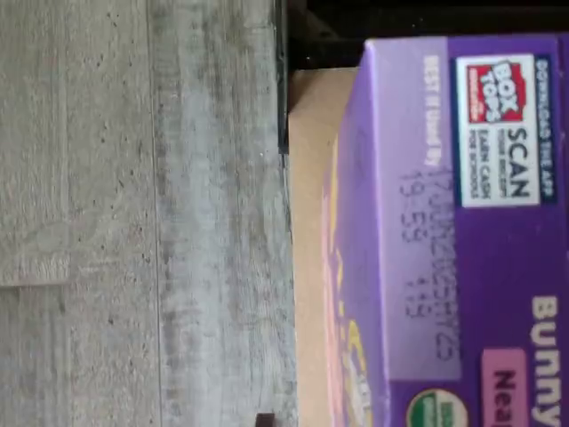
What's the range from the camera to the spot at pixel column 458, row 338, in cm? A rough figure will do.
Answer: 9
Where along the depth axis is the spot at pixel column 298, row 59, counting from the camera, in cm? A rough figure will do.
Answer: 28
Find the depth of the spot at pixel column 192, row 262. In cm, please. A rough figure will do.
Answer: 36
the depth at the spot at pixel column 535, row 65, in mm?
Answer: 89
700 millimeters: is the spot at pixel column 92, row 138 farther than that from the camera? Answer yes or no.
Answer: No.
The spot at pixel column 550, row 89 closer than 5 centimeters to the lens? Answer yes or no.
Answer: No.
